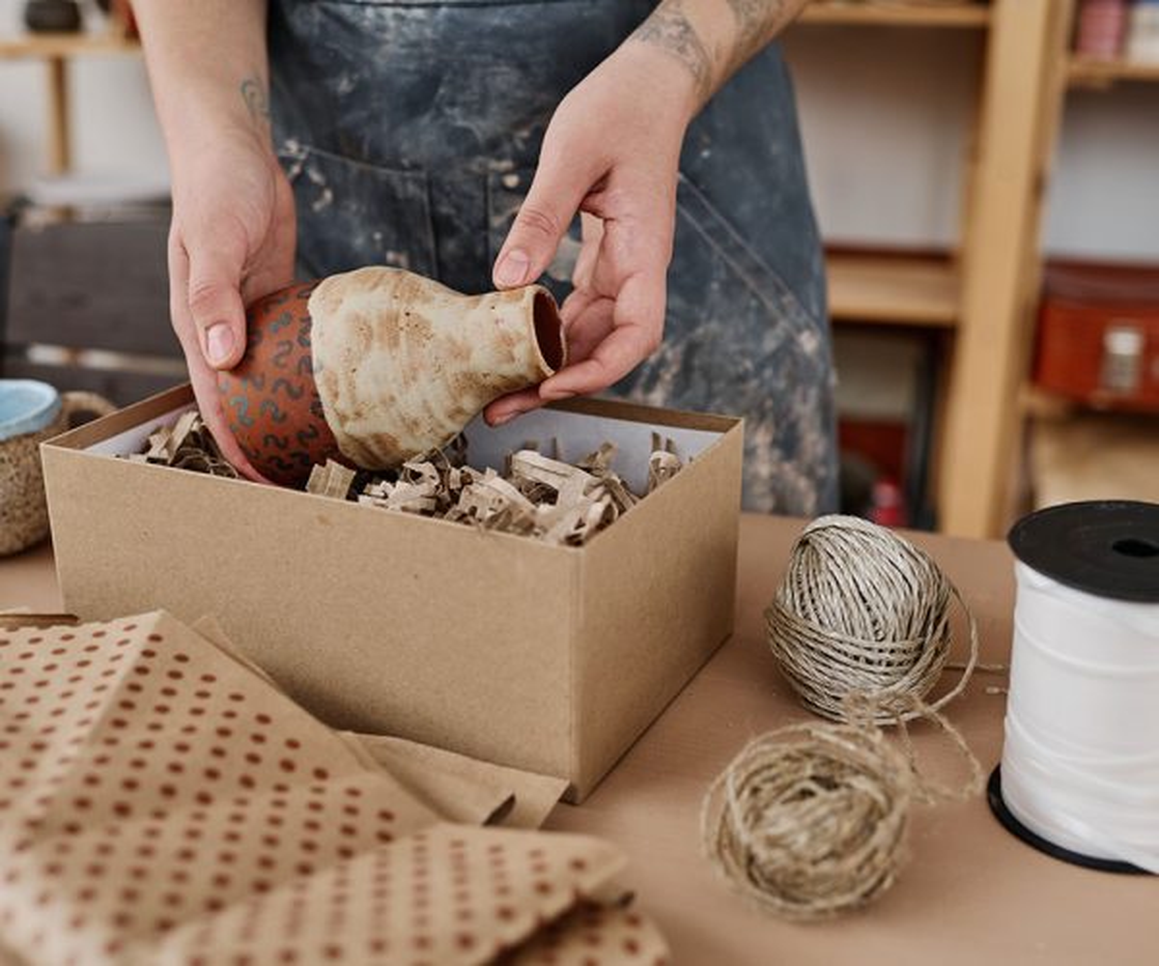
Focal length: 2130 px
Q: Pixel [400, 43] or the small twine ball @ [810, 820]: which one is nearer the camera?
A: Going with the small twine ball @ [810, 820].
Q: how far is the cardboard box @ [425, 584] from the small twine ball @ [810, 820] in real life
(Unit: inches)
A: Straight line: 7.3 in.
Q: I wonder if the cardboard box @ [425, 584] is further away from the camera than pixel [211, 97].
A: No
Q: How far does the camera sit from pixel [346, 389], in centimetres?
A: I'd say 94.7 cm.
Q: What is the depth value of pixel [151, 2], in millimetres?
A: The depth is 1167 mm.
